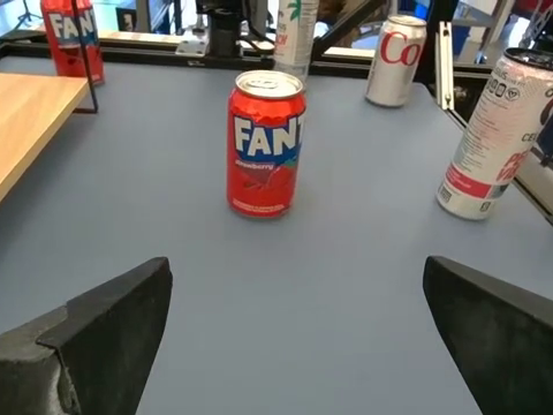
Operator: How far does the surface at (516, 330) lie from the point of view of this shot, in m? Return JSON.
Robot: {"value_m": 0.074}
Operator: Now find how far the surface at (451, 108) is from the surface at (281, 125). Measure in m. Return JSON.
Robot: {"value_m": 0.506}
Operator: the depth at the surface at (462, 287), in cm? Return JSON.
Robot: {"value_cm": 9.0}
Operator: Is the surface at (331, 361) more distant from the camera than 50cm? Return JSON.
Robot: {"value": false}
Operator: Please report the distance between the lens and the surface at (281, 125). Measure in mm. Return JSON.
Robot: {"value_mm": 309}
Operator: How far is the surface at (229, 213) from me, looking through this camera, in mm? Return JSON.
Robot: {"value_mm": 381}
